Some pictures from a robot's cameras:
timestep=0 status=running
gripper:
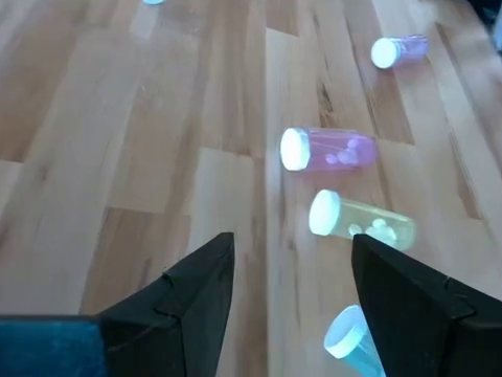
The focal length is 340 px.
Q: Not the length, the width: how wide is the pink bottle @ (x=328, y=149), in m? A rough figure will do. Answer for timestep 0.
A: Approximately 0.03m.
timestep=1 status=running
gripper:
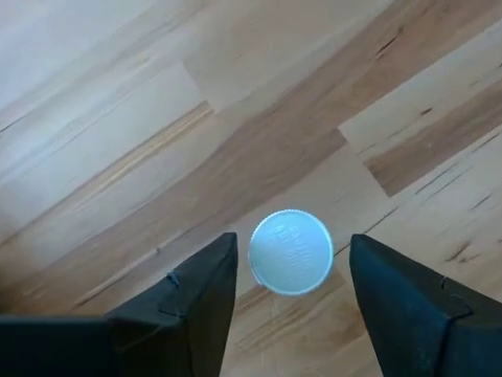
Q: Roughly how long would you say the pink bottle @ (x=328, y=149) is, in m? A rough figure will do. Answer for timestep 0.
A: Approximately 0.07m.
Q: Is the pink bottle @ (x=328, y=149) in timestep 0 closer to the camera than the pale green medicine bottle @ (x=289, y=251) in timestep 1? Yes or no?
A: No.
